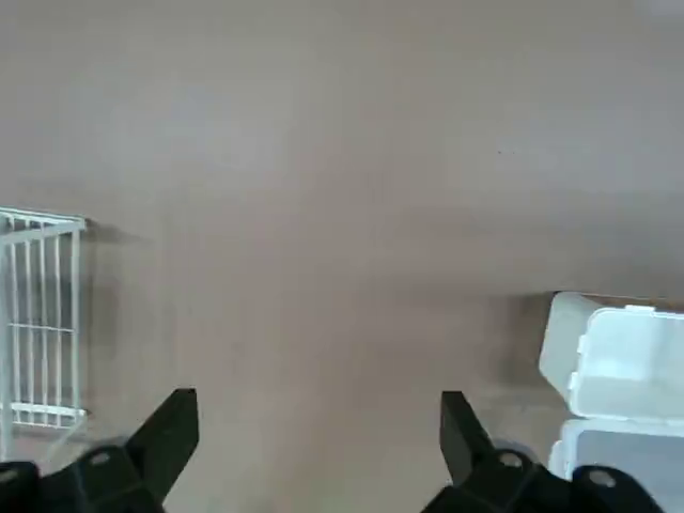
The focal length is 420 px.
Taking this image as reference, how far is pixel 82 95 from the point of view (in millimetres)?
543

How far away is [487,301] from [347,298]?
0.207 metres

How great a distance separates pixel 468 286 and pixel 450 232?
0.282ft

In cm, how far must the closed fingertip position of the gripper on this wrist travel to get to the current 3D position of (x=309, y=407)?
51.6

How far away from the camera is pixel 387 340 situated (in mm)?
620

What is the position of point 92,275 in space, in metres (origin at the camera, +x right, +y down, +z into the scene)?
(-0.362, 0.018, 0.592)

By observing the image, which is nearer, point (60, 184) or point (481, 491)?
point (481, 491)

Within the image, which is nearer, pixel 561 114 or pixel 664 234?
pixel 561 114

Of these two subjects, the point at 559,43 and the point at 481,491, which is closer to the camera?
the point at 481,491

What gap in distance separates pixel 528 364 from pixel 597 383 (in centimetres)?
10.0

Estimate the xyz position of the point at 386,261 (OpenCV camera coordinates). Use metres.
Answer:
(0.061, -0.002, 0.596)

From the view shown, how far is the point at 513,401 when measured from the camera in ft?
2.113

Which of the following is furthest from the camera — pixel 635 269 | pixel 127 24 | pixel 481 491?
pixel 635 269

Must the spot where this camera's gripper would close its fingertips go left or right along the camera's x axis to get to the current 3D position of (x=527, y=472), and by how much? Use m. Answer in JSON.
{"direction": "right", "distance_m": 0.048}

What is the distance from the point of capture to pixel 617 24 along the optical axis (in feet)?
1.761

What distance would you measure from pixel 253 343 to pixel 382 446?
262 mm

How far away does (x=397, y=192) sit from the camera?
0.577m

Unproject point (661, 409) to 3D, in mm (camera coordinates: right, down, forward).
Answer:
(423, 197, 549)

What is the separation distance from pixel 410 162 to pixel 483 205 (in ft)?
0.393

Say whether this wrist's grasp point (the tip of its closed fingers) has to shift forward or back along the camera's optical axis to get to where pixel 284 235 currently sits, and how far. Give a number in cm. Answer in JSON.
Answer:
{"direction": "forward", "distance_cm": 43.0}

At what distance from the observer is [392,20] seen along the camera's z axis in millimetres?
532

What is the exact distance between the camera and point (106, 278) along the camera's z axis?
594mm

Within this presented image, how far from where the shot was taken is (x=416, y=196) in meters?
0.578

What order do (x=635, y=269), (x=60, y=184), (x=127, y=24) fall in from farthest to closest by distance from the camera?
(x=635, y=269) > (x=60, y=184) > (x=127, y=24)

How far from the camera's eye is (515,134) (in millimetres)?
563

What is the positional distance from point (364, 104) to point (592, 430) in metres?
0.530

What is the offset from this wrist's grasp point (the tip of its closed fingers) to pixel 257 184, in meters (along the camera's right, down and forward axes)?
(-0.111, -0.158, 0.415)
